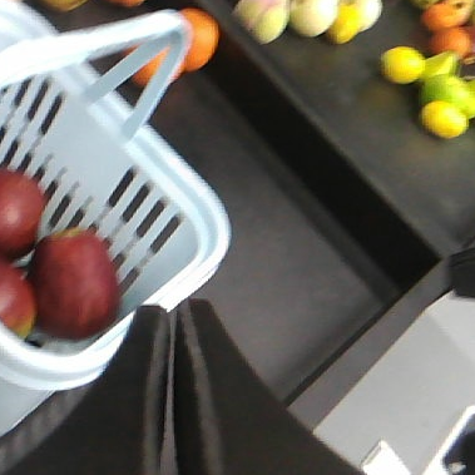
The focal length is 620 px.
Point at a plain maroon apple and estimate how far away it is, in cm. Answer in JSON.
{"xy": [72, 271], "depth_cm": 44.2}
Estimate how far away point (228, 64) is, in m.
0.84
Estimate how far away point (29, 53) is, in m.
0.28
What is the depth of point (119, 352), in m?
0.10
